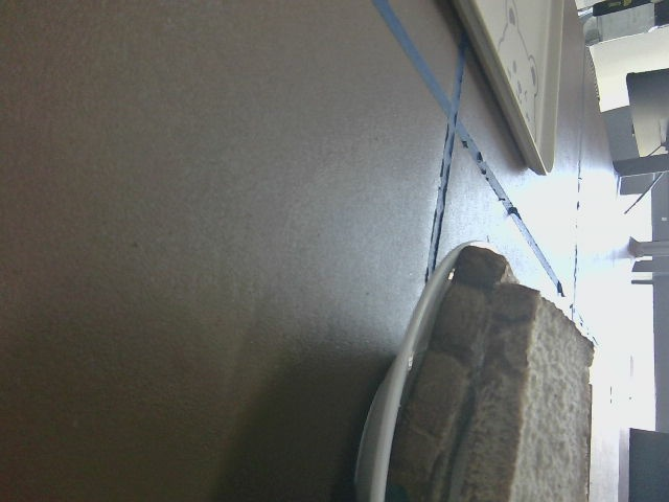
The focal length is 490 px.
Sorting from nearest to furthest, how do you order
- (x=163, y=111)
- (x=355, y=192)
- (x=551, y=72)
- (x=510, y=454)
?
(x=163, y=111)
(x=510, y=454)
(x=355, y=192)
(x=551, y=72)

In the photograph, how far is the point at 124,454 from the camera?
104 mm

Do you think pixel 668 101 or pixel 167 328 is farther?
pixel 668 101

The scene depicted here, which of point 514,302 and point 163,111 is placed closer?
point 163,111

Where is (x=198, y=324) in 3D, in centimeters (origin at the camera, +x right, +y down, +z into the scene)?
(-3.4, 1.7, 12.0)

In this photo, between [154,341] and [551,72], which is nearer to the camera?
[154,341]

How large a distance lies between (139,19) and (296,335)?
3.68 inches

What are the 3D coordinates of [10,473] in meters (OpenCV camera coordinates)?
(-0.058, 0.039, 0.086)

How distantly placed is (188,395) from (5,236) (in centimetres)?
5.4

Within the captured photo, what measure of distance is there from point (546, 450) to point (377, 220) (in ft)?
0.33

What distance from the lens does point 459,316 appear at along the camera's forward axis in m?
0.16

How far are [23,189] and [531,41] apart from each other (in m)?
0.42

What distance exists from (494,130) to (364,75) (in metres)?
0.16

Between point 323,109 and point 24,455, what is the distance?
0.408 ft

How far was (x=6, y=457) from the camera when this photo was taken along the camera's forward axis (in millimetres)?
86

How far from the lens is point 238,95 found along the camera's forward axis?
131 millimetres

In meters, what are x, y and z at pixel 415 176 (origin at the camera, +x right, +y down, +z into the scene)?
(0.036, -0.035, 0.219)

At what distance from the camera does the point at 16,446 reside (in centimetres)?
8.7

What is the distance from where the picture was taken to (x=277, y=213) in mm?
144

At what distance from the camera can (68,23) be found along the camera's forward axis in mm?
95

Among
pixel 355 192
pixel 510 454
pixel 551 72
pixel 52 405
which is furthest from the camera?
pixel 551 72

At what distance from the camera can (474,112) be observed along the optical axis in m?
0.28

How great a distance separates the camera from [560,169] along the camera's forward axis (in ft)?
1.59
